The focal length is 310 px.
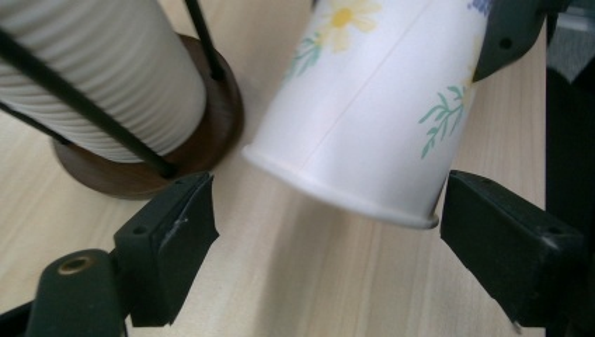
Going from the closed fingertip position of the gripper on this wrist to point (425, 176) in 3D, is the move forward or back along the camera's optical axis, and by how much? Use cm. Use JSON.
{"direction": "back", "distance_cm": 3.3}

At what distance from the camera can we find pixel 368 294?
5.85 inches

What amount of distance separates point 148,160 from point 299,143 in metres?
0.09

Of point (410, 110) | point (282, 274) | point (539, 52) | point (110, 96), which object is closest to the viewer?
point (410, 110)

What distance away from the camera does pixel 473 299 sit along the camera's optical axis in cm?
14.7

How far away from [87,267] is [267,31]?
0.19 m

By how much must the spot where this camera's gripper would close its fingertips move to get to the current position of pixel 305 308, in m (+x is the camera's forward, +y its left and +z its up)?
(0.033, 0.006, -0.060)

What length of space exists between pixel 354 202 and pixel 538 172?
154 millimetres

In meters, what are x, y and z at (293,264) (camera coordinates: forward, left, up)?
(0.154, 0.002, -0.048)

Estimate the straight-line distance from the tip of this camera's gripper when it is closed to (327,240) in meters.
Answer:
0.05

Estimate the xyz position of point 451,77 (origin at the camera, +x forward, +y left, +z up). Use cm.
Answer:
(7.8, -4.0, 2.3)

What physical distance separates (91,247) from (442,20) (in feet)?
0.59

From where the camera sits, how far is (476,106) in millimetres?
186

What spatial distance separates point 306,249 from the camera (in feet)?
0.51

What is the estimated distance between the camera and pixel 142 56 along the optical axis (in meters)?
0.12

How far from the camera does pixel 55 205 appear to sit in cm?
16.5

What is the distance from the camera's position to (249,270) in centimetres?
15.3

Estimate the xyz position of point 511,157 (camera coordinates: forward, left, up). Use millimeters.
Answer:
(173, -122, 6)

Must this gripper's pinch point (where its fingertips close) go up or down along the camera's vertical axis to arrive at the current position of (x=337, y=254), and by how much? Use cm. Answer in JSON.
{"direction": "down", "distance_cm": 3.6}

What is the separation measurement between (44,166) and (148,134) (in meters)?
0.08

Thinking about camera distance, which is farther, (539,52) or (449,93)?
(539,52)

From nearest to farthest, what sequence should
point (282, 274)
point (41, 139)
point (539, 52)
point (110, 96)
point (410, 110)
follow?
point (410, 110)
point (110, 96)
point (282, 274)
point (41, 139)
point (539, 52)

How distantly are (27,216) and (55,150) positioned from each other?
0.04m

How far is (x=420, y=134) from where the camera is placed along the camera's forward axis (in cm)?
7.7

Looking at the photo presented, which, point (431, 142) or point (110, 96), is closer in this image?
point (431, 142)

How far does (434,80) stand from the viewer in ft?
0.25

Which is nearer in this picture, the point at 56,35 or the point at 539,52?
the point at 56,35
